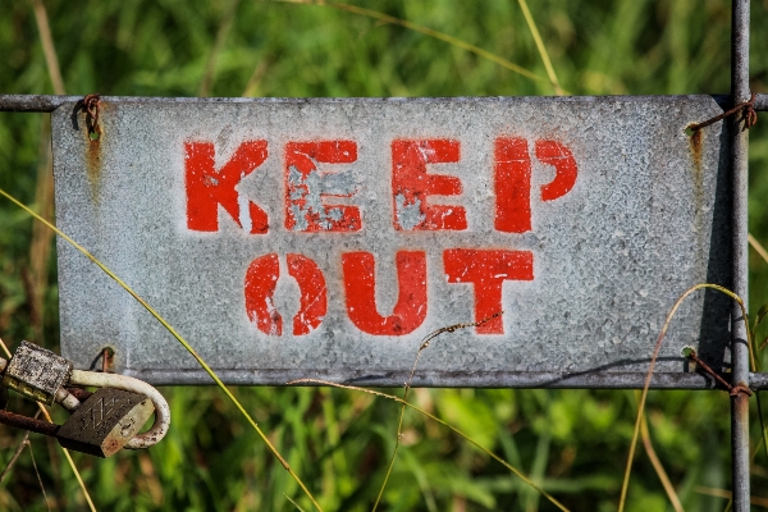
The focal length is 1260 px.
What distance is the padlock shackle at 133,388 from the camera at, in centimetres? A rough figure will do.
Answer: Approximately 58 centimetres.
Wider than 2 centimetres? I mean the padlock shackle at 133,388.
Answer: Yes.
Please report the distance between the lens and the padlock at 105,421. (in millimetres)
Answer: 564 millimetres from the camera.
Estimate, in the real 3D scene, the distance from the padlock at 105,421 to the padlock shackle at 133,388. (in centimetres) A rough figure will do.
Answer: approx 2 centimetres
